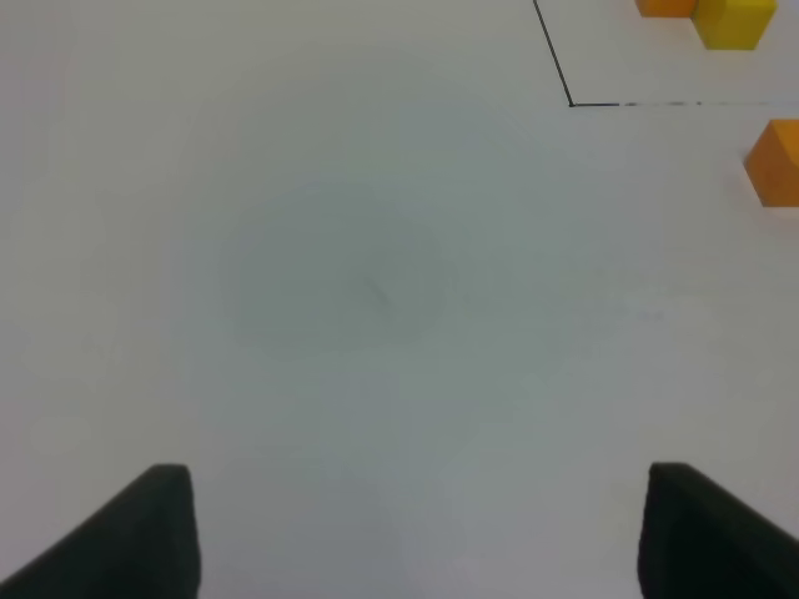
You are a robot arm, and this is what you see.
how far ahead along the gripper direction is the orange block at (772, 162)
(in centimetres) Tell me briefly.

Close to 36.3 centimeters.

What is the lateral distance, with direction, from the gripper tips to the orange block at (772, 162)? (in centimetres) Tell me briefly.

Best guess: 22.4 centimeters right.

